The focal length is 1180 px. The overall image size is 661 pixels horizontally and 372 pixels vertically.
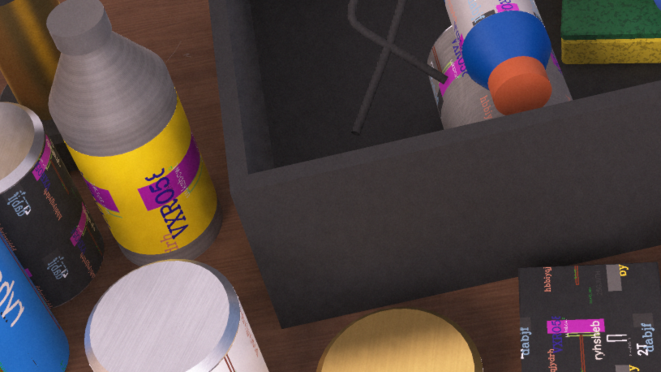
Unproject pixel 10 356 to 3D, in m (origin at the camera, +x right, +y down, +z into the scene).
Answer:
(-0.167, 0.089, 0.614)

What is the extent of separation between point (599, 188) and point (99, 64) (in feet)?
0.86

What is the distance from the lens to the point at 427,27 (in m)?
0.79

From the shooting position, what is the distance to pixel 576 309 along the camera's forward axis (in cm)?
59.8

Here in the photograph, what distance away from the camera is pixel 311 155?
0.73 metres

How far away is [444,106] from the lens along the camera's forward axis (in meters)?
0.67

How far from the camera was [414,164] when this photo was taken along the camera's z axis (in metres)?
0.57

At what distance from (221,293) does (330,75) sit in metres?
0.27

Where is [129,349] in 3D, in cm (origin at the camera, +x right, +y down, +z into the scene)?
(-9.1, 7.4, 53.0)

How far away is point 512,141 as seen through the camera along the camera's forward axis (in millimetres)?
567

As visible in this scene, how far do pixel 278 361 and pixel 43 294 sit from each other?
146 millimetres

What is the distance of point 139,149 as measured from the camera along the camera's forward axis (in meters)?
0.62

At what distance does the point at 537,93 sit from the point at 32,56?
1.004ft

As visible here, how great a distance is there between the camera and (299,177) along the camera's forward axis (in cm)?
56.5

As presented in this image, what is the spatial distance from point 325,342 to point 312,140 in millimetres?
149

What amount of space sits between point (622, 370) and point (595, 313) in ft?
0.11

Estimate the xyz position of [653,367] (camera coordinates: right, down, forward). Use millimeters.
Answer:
(156, 88, 570)

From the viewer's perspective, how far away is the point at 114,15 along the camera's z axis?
85.9 centimetres
